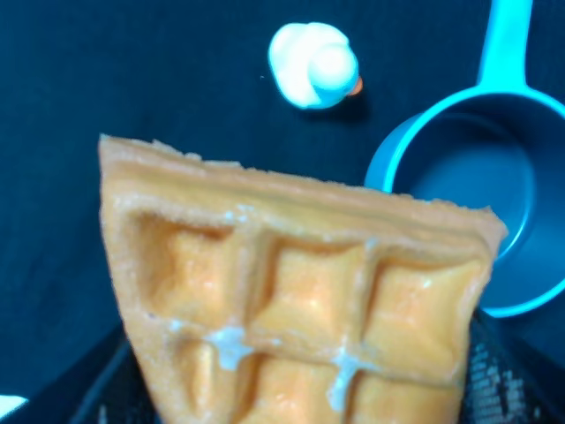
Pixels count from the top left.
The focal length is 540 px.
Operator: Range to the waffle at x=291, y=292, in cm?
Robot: 10.0 centimetres
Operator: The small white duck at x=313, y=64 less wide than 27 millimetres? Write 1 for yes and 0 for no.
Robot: 0
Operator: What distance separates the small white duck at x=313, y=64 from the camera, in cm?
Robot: 28.1 centimetres
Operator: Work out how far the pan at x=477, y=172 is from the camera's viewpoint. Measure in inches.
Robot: 12.7 inches
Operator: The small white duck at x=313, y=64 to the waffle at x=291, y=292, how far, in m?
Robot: 0.204 metres
